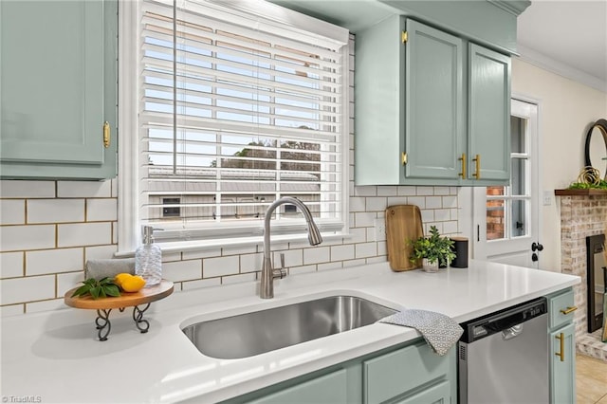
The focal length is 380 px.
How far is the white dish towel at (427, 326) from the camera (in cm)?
129.3
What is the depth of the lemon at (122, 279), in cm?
119.2
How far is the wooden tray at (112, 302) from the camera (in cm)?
112.3
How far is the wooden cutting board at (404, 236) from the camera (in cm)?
217.2
